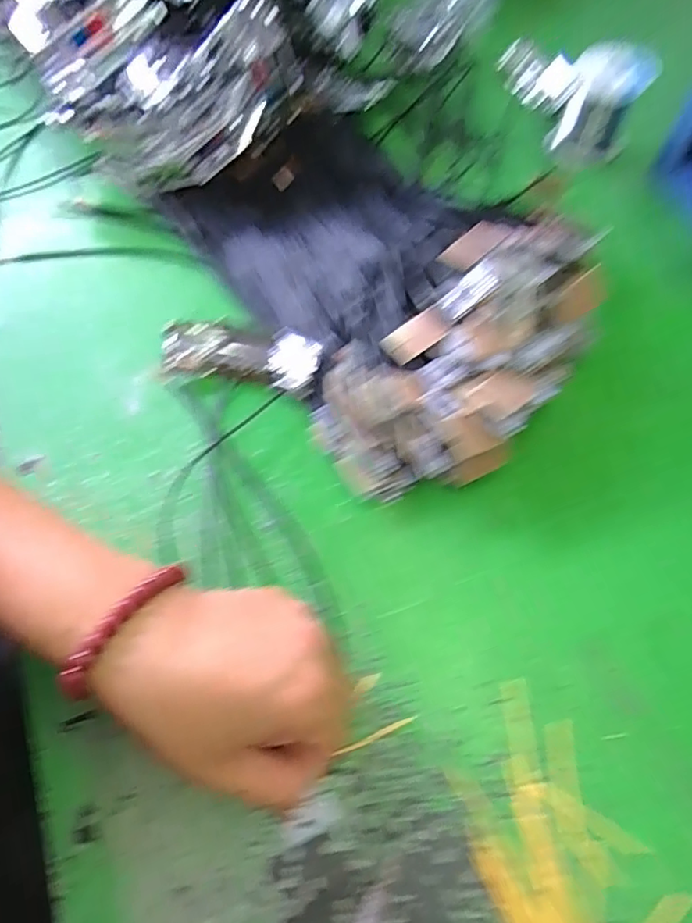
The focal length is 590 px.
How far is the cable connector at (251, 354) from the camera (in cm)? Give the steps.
Endpoints: (161, 342), (319, 367)
Actual size ≈ 10.5 cm
Apparent size = √((319 − 161)² + (367 − 342)²) = 160 px
Depth = focal length × actual size / apparent size = 590 × 10.5 / 160 = 38.7 cm
